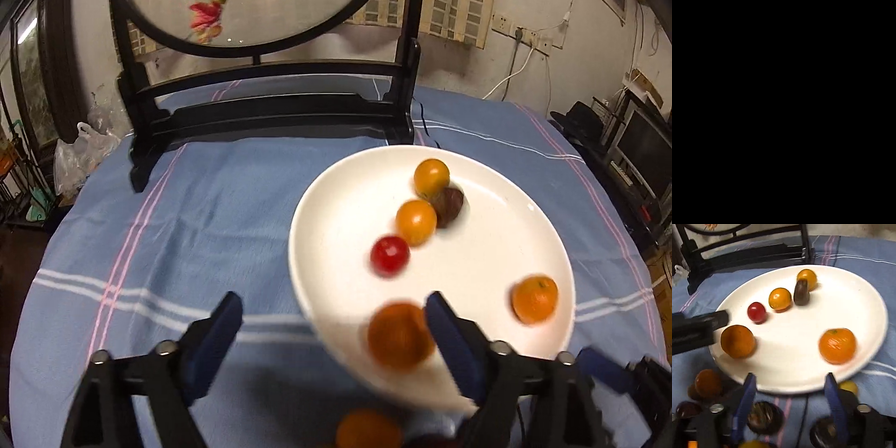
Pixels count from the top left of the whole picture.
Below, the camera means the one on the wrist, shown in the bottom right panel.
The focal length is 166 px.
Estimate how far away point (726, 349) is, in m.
0.193
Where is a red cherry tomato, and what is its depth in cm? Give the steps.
Position in the image: (756, 312)
Endpoints: (752, 303), (762, 323)
Apparent size = √((762 − 752)² + (323 − 303)²) = 22 px
Real size ≈ 3.4 cm
Distance = focal length × real size ÷ apparent size = 166 × 3.4 ÷ 22 = 25.7 cm
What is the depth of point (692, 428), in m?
0.062
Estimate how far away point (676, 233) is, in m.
1.054
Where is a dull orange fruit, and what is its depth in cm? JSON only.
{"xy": [738, 341], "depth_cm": 19.2}
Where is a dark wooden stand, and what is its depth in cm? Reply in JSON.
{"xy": [747, 256], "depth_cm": 38.1}
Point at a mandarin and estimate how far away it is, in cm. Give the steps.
Position in the image: (837, 346)
Endpoints: (818, 346), (856, 346)
Apparent size = 856 − 818 = 38 px
Real size ≈ 4.1 cm
Distance = focal length × real size ÷ apparent size = 166 × 4.1 ÷ 38 = 17.9 cm
